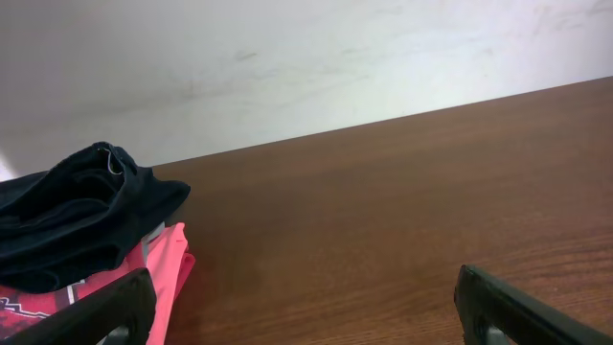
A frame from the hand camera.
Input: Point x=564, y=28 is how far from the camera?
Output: around 0.581 m
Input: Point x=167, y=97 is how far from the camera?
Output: around 0.571 m
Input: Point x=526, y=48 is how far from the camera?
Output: around 0.592 m
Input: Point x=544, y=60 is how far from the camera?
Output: around 0.606 m
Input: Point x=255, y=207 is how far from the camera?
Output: around 0.440 m
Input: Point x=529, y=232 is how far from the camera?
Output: around 0.318 m
